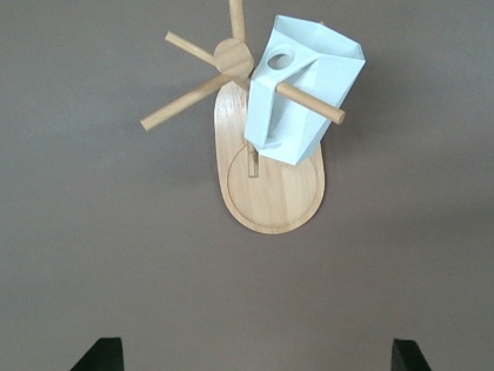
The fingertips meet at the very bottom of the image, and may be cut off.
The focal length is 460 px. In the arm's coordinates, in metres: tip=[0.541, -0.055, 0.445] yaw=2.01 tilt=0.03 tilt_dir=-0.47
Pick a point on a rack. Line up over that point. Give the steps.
Rack: pixel (272, 194)
Where the gripper would land: (285, 207)
Error right in the image: about -0.017 m
Error up in the image: about 0.017 m
Image right, in the arm's axes = (cos(yaw), sin(yaw)) = (cos(2.01), sin(2.01)) = (-0.425, 0.905)
Image up, in the arm's axes = (-sin(yaw), cos(yaw)) = (-0.905, -0.425)
Move = error right * image right + error up * image up = -0.017 * (-0.425, 0.905) + 0.017 * (-0.905, -0.425) = (-0.008, -0.023) m
New position = tip + move = (0.541, -0.055) + (-0.008, -0.023) = (0.533, -0.078) m
Distance to move = sqrt((-0.008)^2 + (-0.023)^2) = 0.024 m
Lined up before the move (within 0.02 m)? 0.024 >= 0.02, so no
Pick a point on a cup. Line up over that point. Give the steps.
Cup: pixel (319, 64)
Where the gripper would land: (285, 207)
Error right in the image: about 0.034 m
Error up in the image: about 0.138 m
Image right, in the arm's axes = (cos(yaw), sin(yaw)) = (cos(2.01), sin(2.01)) = (-0.425, 0.905)
Image up, in the arm's axes = (-sin(yaw), cos(yaw)) = (-0.905, -0.425)
Move = error right * image right + error up * image up = 0.034 * (-0.425, 0.905) + 0.138 * (-0.905, -0.425) = (-0.139, -0.028) m
New position = tip + move = (0.541, -0.055) + (-0.139, -0.028) = (0.402, -0.083) m
Distance to move = sqrt((-0.139)^2 + (-0.028)^2) = 0.142 m
Lined up before the move (within 0.02 m)? 0.142 >= 0.02, so no
